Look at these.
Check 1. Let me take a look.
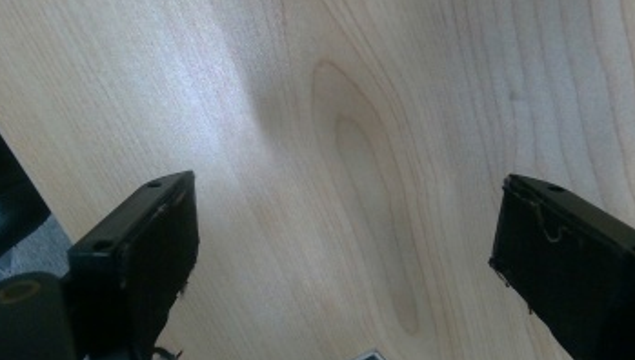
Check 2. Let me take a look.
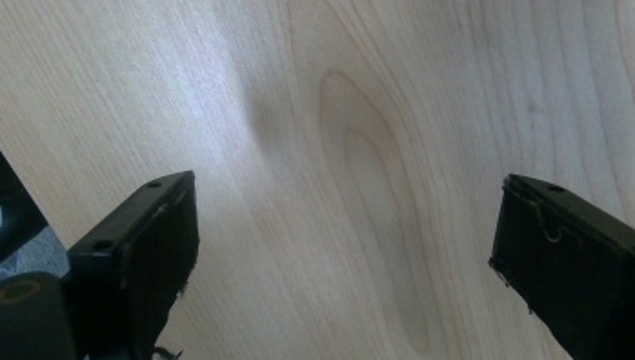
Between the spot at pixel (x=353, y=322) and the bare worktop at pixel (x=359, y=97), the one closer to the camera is the bare worktop at pixel (x=359, y=97).
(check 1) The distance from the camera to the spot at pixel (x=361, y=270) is 16.7 cm.
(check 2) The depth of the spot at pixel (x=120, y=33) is 12.9 cm.
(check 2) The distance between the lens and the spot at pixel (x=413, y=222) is 15.1 cm.
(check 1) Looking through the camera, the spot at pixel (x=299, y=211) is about 15.8 cm away.
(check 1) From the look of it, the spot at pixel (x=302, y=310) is 17.4 cm from the camera.
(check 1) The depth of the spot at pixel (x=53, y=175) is 15.2 cm.
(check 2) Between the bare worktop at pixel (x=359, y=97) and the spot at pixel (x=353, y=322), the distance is 9.4 cm.
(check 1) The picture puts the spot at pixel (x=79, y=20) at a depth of 13.4 cm.
